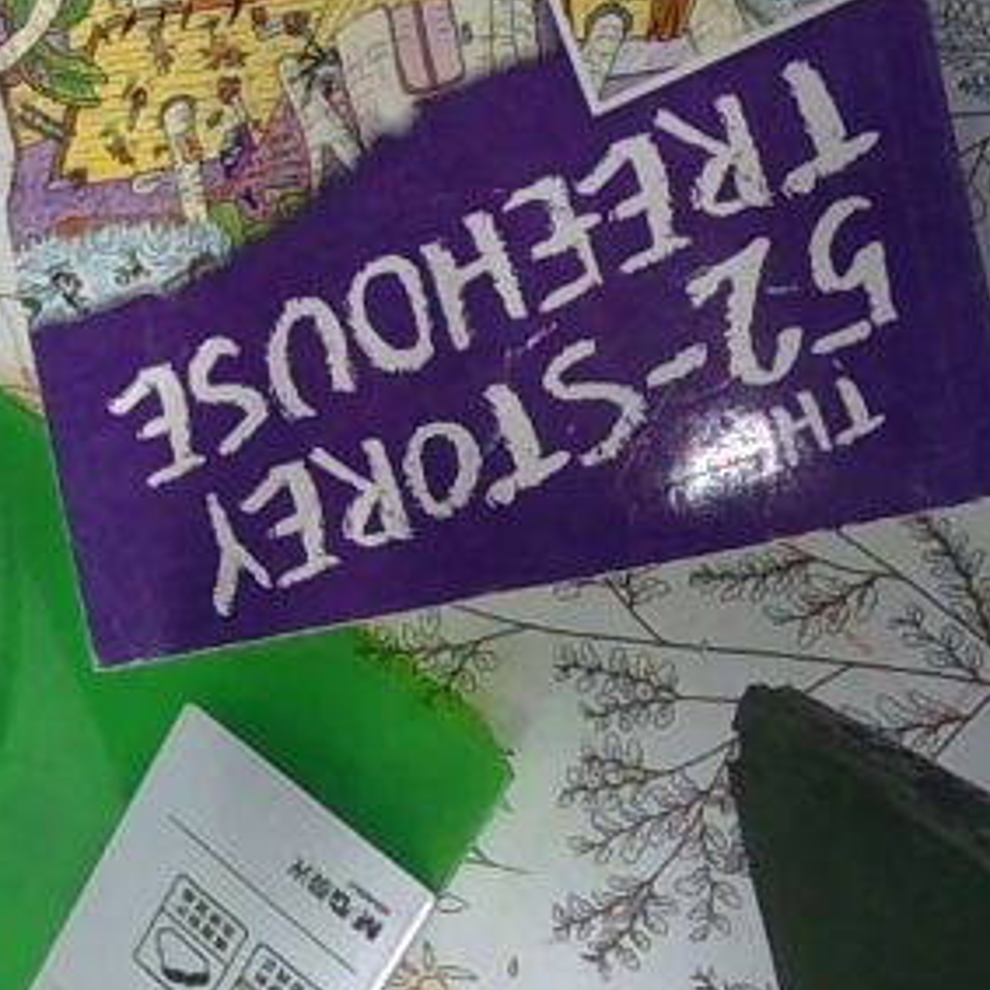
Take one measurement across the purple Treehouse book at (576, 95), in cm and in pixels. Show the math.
Real span ≈ 12.9 cm
Opposite edges: (11, 213), (926, 23)
Span in the image = √((926 - 11)² + (213 - 23)²) = 935 px
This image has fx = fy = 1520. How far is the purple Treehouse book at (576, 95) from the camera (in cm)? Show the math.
Distance = focal length · real span / span in the image = 1520 · 12.9 / 935 = 21.0 cm
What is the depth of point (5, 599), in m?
0.272
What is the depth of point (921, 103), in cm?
18.6
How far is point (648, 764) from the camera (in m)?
0.232
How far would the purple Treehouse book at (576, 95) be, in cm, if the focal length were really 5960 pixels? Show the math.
Distance = focal length · real span / span in the image = 5960 · 12.9 / 935 = 82.2 cm
